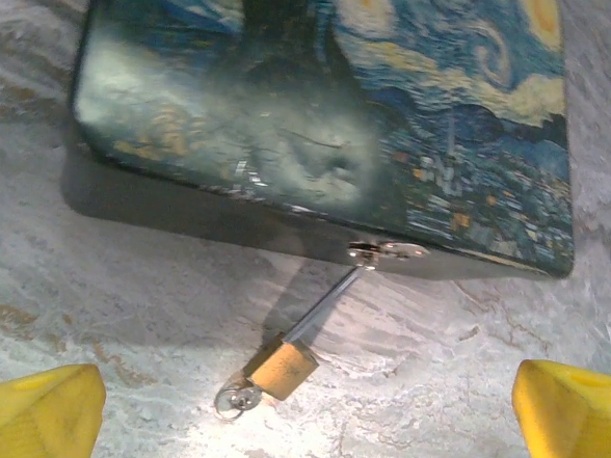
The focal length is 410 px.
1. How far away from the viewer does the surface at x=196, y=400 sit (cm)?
Around 19 cm.
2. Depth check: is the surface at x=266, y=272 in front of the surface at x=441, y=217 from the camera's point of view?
No
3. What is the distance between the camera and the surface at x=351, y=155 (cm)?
The camera is 14 cm from the surface at x=351, y=155.
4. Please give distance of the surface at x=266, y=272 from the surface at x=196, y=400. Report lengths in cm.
Just about 7 cm.
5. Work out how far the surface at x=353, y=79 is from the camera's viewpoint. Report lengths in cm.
Approximately 15 cm.
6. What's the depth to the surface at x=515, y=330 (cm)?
Close to 33 cm.
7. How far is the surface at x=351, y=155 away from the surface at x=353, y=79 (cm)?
roughly 3 cm
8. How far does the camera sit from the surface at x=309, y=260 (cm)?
I'd say 23 cm.
